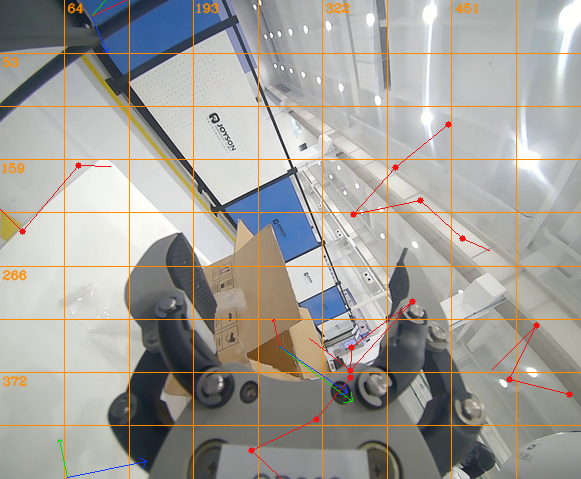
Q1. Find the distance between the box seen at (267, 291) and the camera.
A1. approximately 1.3 feet

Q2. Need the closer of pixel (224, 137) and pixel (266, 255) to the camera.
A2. pixel (266, 255)

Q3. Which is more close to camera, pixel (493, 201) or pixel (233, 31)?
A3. pixel (233, 31)

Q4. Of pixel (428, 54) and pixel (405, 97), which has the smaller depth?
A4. pixel (428, 54)

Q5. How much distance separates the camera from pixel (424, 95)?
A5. approximately 15.1 feet

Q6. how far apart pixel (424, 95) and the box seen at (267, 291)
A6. approximately 19.9 feet

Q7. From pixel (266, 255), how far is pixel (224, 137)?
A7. approximately 7.4 feet

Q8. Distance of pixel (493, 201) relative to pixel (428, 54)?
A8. approximately 10.8 feet

